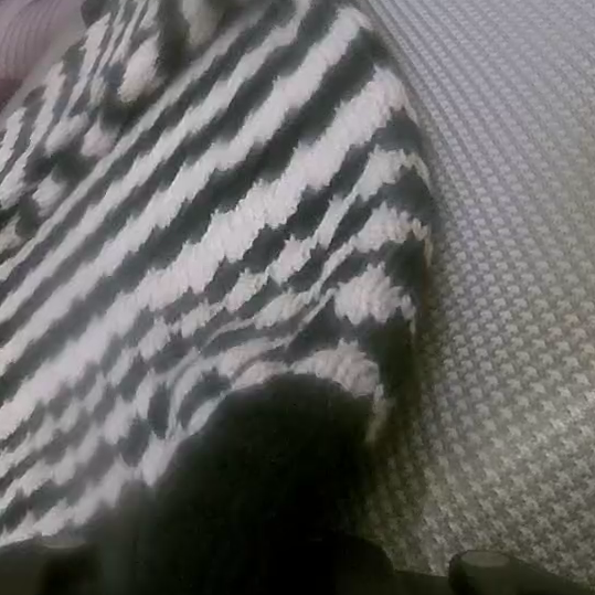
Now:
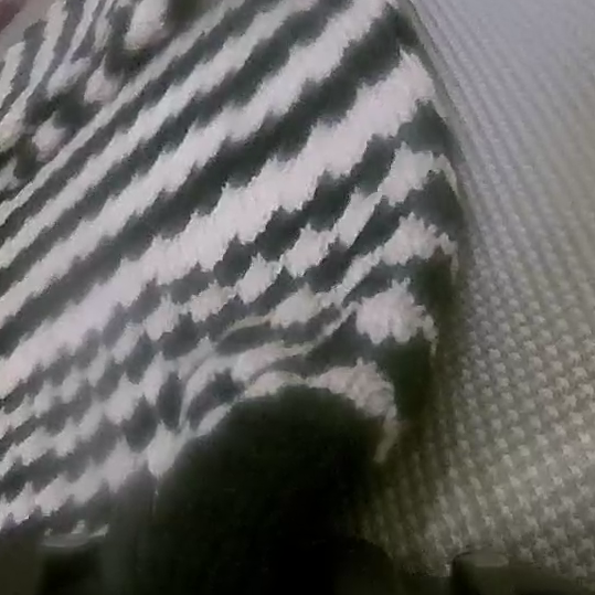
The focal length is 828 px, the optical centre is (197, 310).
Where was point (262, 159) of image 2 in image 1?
[248, 184]
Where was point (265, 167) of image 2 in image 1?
[251, 190]
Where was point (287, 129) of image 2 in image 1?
[271, 154]
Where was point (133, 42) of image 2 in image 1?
[126, 94]
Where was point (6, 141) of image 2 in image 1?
[7, 199]
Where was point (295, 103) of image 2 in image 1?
[278, 129]
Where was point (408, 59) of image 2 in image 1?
[382, 72]
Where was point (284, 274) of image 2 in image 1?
[269, 282]
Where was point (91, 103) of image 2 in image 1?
[88, 156]
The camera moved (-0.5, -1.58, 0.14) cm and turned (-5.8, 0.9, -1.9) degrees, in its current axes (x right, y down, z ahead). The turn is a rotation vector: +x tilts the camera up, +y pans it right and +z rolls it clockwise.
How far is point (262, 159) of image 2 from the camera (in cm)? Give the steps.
Same point in image 1: (248, 184)
Lens distortion: small
With the camera's turn undone = (248, 184) rotated by (5.8, -0.9, 1.9) degrees = (242, 98)
Shift in y = 98 − 159 = -61 px
Pixels from centre = 98 − 310 = -212 px
Depth = (focal length × move down − pixels from centre × move ahead) ÷ shift = (828 × (-1.58) − (-212) × 0.14) ÷ (-61) = (-1308.24 − (-29.68)) ÷ (-61) = -1278.56 ÷ (-61) = 21.0 cm
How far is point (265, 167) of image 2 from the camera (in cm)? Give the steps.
Same point in image 1: (251, 190)
Lens distortion: small
With the camera's turn undone = (251, 190) rotated by (5.8, -0.9, 1.9) degrees = (244, 105)
Shift in y = 105 − 167 = -62 px
Pixels from centre = 105 − 310 = -205 px
Depth = (focal length × move down − pixels from centre × move ahead) ÷ shift = (828 × (-1.58) − (-205) × 0.14) ÷ (-62) = (-1308.24 − (-28.7)) ÷ (-62) = -1279.54 ÷ (-62) = 20.6 cm
